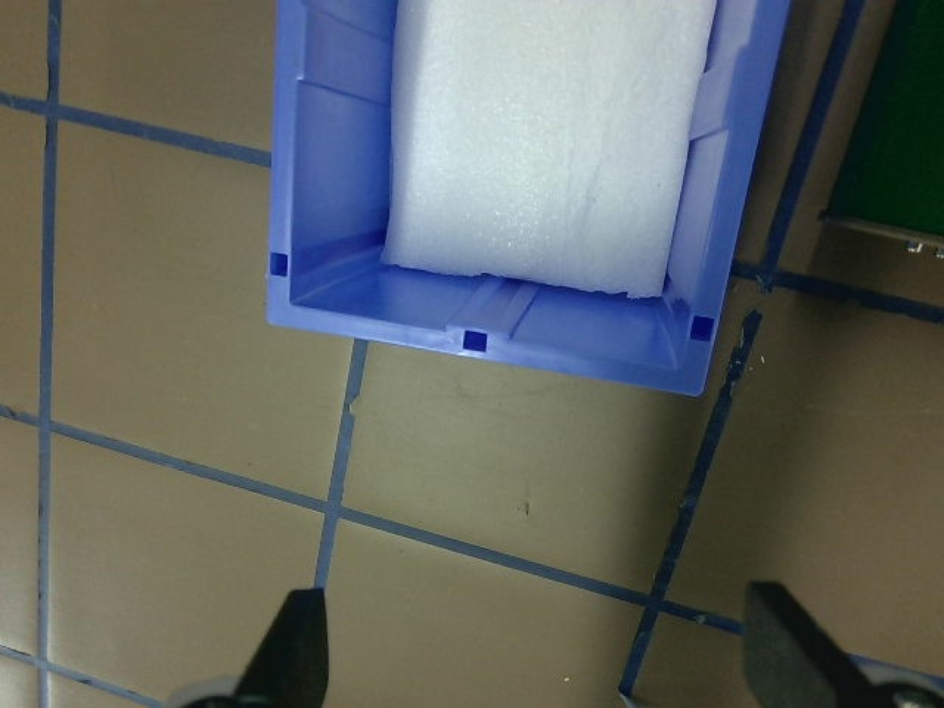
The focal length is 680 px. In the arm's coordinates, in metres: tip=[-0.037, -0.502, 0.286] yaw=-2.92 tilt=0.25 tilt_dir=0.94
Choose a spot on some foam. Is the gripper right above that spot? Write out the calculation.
Foam: at (542, 111)
Going straight down, the gripper lands at: (579, 328)
Error right in the picture ≈ -0.024 m
Error up in the picture ≈ 0.129 m
Picture right, in the arm's axes = (cos(yaw), sin(yaw)) = (cos(-2.92), sin(-2.92)) = (-0.976, -0.220)
Picture up, in the arm's axes = (-sin(yaw), cos(yaw)) = (0.220, -0.976)
Move = error right · picture right + error up · picture up = -0.024 · (-0.976, -0.220) + 0.129 · (0.220, -0.976) = (0.052, -0.121) m
Goal = tip + move = (-0.037, -0.502) + (0.052, -0.121) = (0.015, -0.623) m
Length of the move = √(0.052² + (-0.121)²) = 0.132 m
Lined up (within 0.02 m)? 0.132 ≥ 0.02, so no
